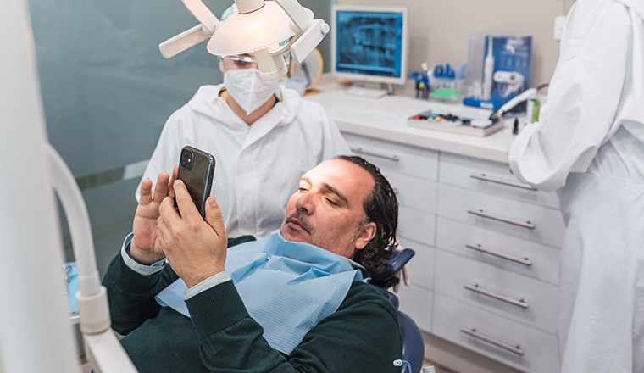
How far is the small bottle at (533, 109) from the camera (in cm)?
215.2
